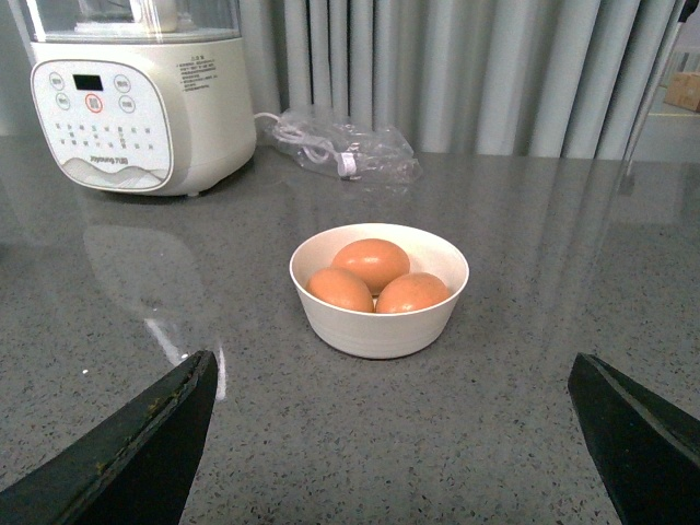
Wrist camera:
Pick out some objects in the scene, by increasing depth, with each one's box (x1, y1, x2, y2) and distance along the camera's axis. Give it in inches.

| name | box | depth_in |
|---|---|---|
| white bowl | [290, 223, 469, 359] | 10.1 |
| brown egg | [375, 272, 451, 314] | 10.5 |
| brown egg | [305, 267, 374, 313] | 10.8 |
| brown egg | [331, 238, 410, 295] | 12.0 |
| white kitchen appliance | [22, 0, 256, 196] | 16.5 |
| clear plastic bag | [256, 106, 421, 184] | 24.4 |

